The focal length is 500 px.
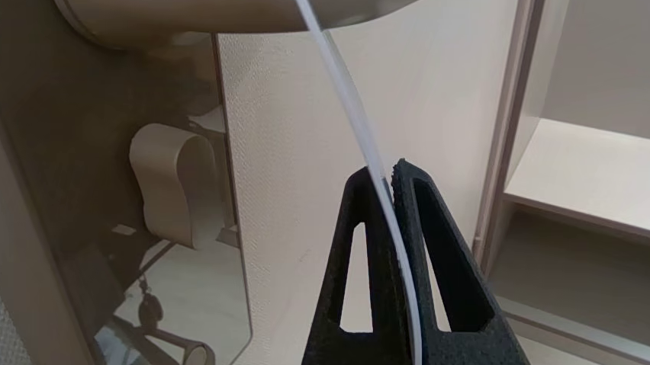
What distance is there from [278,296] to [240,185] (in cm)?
9.3

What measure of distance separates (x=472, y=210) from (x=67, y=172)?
2.980 feet

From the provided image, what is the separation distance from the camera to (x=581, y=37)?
1278mm

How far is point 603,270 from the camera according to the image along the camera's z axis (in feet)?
4.345

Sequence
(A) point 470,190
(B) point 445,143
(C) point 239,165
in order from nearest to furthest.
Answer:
(C) point 239,165
(B) point 445,143
(A) point 470,190

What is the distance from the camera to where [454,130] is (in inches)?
27.14

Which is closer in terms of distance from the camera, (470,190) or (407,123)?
(407,123)

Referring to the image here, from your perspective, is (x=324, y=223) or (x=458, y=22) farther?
(x=458, y=22)

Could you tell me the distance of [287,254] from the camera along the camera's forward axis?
0.305 meters

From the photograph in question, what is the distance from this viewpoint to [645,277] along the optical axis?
1300 millimetres

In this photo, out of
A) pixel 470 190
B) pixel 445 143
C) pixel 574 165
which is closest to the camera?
pixel 445 143

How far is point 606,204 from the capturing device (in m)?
1.051

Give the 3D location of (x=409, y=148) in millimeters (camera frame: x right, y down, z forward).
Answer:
(90, -36, 523)

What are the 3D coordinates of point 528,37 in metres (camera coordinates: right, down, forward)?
(0.380, -0.270, 0.919)

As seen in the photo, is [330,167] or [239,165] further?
[330,167]

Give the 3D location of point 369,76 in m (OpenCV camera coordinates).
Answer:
(0.036, -0.083, 0.392)

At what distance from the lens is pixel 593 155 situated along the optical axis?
4.039 feet

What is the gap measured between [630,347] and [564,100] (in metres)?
0.667

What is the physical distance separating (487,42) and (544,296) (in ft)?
2.616

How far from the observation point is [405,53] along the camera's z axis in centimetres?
45.2

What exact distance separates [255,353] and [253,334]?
1.8 cm

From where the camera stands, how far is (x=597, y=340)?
1.128 m

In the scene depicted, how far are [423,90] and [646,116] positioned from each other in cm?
105.0
